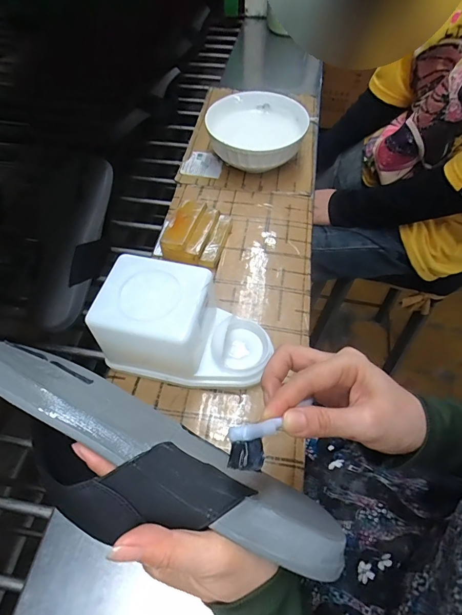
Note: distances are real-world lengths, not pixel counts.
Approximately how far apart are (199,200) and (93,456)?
1.626ft

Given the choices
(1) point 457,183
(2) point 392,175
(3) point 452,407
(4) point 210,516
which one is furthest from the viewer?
(2) point 392,175

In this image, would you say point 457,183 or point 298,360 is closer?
point 298,360

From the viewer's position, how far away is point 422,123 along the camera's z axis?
540 mm

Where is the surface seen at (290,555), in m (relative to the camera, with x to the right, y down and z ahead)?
(0.032, 0.134, 0.197)

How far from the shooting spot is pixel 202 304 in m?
0.38

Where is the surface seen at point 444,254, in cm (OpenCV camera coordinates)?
(39.6, -9.8, 67.9)

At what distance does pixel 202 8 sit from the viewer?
1101 millimetres

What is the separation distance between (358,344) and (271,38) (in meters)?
1.03

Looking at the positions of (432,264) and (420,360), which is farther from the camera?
(420,360)

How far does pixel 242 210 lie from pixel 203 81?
57.9 centimetres

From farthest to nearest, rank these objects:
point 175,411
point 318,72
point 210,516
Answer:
1. point 318,72
2. point 175,411
3. point 210,516

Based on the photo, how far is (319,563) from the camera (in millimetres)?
200

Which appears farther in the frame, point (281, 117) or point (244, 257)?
point (281, 117)

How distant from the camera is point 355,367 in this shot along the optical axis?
0.25m

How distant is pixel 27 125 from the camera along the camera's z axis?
2.847 feet

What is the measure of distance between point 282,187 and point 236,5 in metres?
0.86

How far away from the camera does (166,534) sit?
0.19m

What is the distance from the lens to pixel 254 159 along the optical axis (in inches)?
23.66

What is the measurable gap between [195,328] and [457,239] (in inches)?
22.10

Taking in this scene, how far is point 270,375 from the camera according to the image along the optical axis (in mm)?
269

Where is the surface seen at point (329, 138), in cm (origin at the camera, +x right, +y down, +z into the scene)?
(21.5, -37.0, 80.2)

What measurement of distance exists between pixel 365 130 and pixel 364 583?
80.9cm
